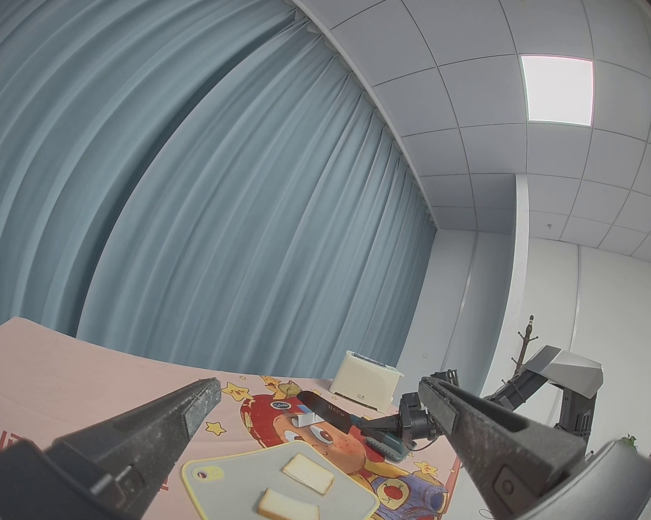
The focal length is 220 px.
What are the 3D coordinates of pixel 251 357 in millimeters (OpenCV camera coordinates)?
(-422, 561, 1113)

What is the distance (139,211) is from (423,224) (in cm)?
295.0

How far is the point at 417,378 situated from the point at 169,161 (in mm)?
3238

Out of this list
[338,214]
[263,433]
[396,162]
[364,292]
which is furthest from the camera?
[396,162]

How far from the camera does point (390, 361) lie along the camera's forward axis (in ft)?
8.253

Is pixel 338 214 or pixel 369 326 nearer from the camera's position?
pixel 338 214

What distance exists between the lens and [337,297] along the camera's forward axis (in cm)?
161.0

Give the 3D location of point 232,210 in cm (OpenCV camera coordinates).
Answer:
(-43.9, -24.0, 95.8)

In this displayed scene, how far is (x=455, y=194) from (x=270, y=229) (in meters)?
2.372

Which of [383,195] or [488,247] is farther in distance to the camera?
[488,247]

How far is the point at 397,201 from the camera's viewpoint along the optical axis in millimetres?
2148

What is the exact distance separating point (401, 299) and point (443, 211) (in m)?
1.410

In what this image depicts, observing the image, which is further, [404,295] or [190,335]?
[404,295]

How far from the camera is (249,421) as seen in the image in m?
0.343

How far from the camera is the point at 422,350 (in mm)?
2593

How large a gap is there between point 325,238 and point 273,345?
77.0 cm

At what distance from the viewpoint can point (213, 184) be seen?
3.018ft

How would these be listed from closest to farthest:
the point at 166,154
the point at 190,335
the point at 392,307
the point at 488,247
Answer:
the point at 166,154, the point at 190,335, the point at 392,307, the point at 488,247

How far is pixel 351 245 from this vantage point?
166.0 cm

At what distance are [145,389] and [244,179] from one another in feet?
3.174

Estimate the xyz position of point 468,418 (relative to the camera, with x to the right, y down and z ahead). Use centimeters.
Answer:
(5.2, 5.5, 5.6)

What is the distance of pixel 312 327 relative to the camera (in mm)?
1452

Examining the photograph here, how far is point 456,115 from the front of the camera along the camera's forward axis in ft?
4.931
